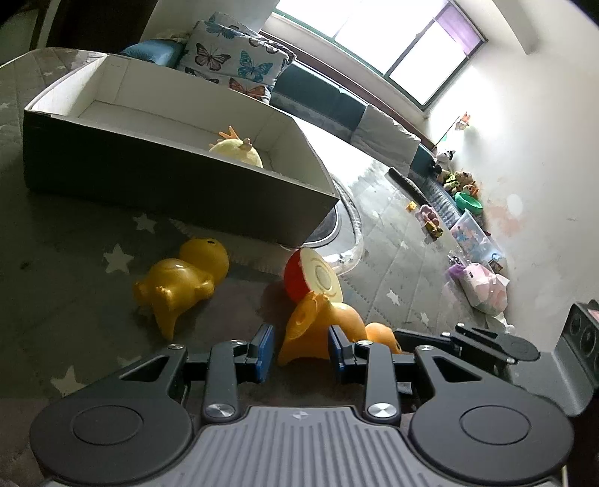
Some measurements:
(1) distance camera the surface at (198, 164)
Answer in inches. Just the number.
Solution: 6.8
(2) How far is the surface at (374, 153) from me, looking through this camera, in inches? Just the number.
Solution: 74.2
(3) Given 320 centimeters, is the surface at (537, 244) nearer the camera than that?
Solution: Yep.
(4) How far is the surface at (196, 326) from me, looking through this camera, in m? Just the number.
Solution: 0.170
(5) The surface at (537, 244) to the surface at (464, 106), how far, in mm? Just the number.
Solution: 1549
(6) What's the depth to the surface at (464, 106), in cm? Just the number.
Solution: 209.4
